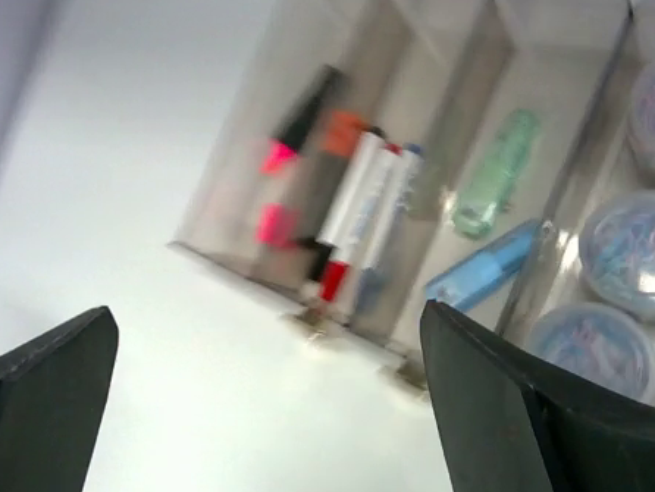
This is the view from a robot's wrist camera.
* **the surface at x=482, y=460 depth from viewpoint:** 10.6 cm.
* **nearer of the surface at x=100, y=442 and the surface at x=392, y=460:** The surface at x=392, y=460.
* **measured depth of the surface at x=303, y=268:** 43.3 cm.
